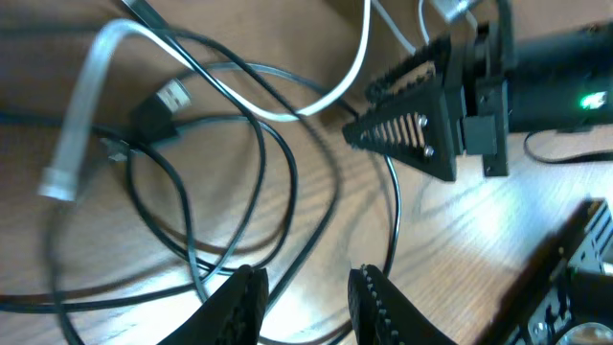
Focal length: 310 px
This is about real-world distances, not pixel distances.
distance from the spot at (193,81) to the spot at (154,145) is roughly 5.0 centimeters
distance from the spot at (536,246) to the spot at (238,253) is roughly 39.5 centimeters
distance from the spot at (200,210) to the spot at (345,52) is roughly 18.1 centimeters
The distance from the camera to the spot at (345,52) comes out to 27.5 centimeters.
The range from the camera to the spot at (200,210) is 20.2 centimeters.
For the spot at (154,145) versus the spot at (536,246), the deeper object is the spot at (536,246).
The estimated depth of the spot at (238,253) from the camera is 21.1 centimeters.
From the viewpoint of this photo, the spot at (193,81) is 20.8 centimeters away.
